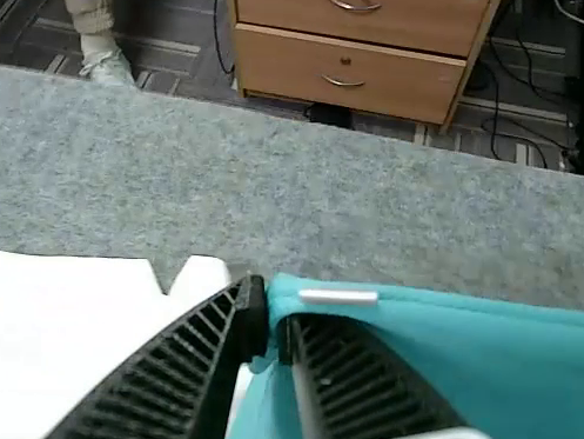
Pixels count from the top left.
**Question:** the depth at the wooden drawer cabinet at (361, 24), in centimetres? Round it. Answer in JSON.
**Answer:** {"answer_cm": 111}

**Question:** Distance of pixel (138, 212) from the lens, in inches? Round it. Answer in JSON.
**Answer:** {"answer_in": 17}

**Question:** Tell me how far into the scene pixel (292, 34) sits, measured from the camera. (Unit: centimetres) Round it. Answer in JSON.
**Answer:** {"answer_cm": 117}

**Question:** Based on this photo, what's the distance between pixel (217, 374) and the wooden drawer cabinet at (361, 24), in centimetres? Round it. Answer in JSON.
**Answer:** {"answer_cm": 111}

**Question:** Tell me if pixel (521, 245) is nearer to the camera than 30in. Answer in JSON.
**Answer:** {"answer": true}

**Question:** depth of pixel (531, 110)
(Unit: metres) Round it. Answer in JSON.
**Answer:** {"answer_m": 1.39}

